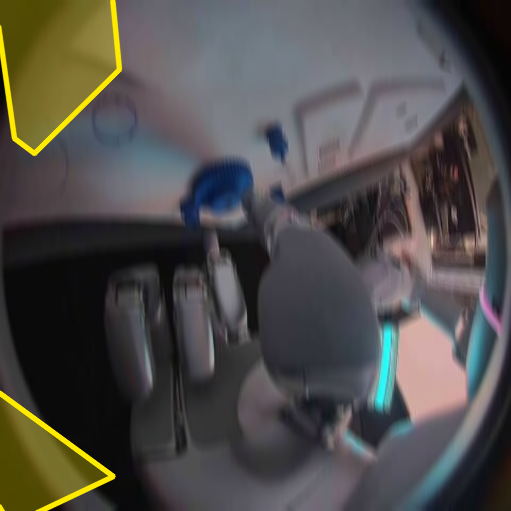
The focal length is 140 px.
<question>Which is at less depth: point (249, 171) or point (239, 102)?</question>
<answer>point (239, 102)</answer>
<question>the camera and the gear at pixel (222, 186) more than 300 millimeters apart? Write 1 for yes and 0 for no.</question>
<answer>0</answer>
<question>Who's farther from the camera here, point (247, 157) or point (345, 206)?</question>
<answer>point (345, 206)</answer>
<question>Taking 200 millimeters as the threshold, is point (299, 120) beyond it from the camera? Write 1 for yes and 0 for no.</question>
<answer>0</answer>
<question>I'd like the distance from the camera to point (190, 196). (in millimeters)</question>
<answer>134</answer>
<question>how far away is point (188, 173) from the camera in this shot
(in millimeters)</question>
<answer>104</answer>
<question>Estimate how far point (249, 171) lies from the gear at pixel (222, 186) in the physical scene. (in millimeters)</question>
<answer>28</answer>
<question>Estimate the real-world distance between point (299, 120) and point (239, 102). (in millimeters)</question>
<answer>51</answer>
